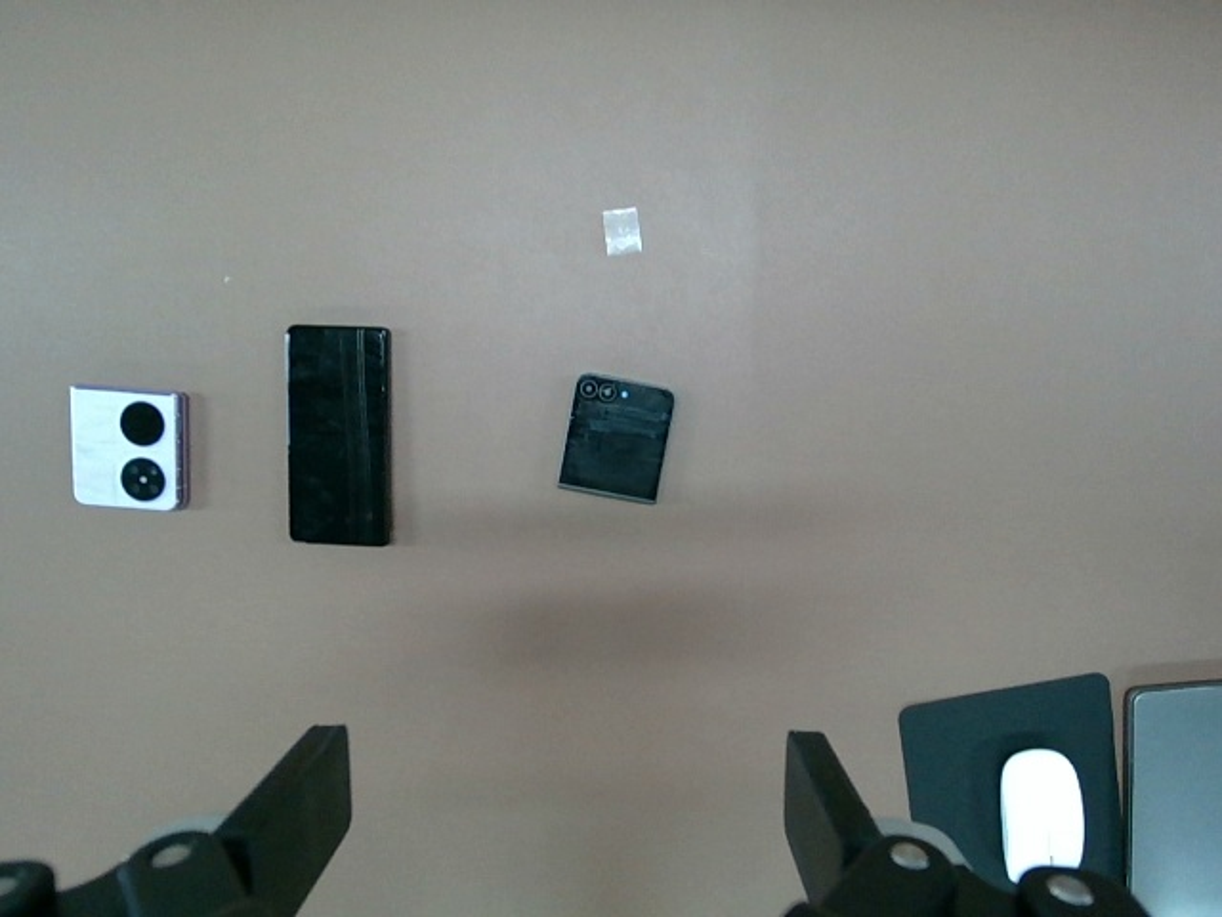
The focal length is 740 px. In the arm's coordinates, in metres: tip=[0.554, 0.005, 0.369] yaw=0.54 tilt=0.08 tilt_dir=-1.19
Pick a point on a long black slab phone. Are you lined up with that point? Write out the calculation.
Long black slab phone: at (340, 436)
Where the gripper would land: (609, 465)
Error right in the picture ≈ -0.190 m
Error up in the picture ≈ 0.024 m
Picture right, in the arm's axes = (cos(yaw), sin(yaw)) = (cos(0.54), sin(0.54)) = (0.858, 0.514)
Picture up, in the arm's axes = (-sin(yaw), cos(yaw)) = (-0.514, 0.858)
Move = error right × picture right + error up × picture up = -0.190 × (0.858, 0.514) + 0.024 × (-0.514, 0.858) = (-0.175, -0.077) m
Target = tip + move = (0.554, 0.005) + (-0.175, -0.077) = (0.379, -0.072) m
Length of the move = √((-0.175)² + (-0.077)²) = 0.191 m
Lined up (within 0.02 m)? 0.191 ≥ 0.02, so no
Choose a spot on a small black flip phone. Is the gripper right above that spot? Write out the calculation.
Small black flip phone: at (619, 440)
Where the gripper would land: (609, 465)
Error right in the picture ≈ 0.007 m
Error up in the picture ≈ 0.018 m
Picture right, in the arm's axes = (cos(yaw), sin(yaw)) = (cos(0.54), sin(0.54)) = (0.858, 0.514)
Picture up, in the arm's axes = (-sin(yaw), cos(yaw)) = (-0.514, 0.858)
Move = error right × picture right + error up × picture up = 0.007 × (0.858, 0.514) + 0.018 × (-0.514, 0.858) = (-0.003, 0.019) m
Target = tip + move = (0.554, 0.005) + (-0.003, 0.019) = (0.551, 0.024) m
Length of the move = √((-0.003)² + 0.019²) = 0.019 m
Lined up (within 0.02 m)? 0.019 < 0.02, so yes
